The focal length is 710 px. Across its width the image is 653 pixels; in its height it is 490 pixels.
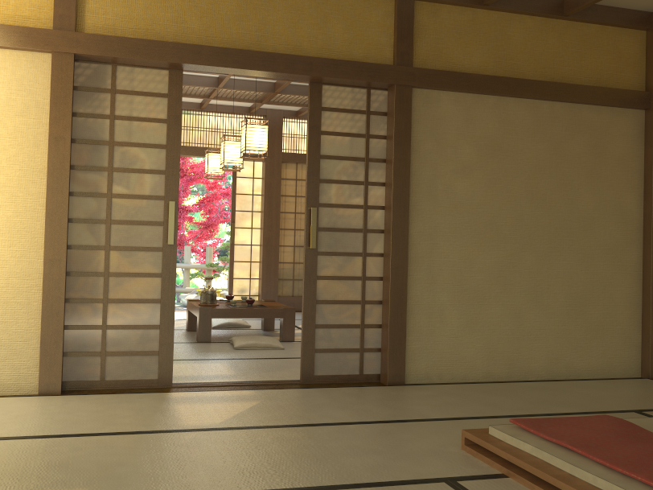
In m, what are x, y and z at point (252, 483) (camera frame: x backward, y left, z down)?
(-3.03, 0.31, 1.01)

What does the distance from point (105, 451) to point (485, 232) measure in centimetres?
336

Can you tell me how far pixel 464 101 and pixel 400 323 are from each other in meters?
1.78

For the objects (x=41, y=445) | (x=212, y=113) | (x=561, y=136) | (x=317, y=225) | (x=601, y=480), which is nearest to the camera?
(x=601, y=480)

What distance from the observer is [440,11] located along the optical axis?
5.46m

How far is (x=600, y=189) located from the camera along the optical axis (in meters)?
5.92

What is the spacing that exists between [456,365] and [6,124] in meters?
3.64

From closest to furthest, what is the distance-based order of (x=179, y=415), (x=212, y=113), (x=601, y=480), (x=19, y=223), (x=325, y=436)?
(x=601, y=480), (x=325, y=436), (x=179, y=415), (x=19, y=223), (x=212, y=113)

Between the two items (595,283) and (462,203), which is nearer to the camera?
(462,203)

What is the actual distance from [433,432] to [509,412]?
31.2 inches

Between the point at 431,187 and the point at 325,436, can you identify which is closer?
the point at 325,436

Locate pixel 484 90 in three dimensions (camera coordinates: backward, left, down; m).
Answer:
(-5.51, -1.22, -1.19)

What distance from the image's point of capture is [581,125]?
19.2 feet

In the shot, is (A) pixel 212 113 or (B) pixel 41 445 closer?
(B) pixel 41 445

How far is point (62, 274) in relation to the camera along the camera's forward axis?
4587 mm

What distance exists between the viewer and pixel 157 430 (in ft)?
12.5

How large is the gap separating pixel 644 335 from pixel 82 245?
4521 millimetres

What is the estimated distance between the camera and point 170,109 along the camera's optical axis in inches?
195

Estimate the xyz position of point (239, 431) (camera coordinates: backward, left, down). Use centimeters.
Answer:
(-385, 47, 100)

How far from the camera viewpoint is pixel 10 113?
452 centimetres

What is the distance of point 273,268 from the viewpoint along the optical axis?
413 inches

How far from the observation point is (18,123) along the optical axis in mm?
4538

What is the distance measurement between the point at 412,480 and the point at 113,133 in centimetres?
308
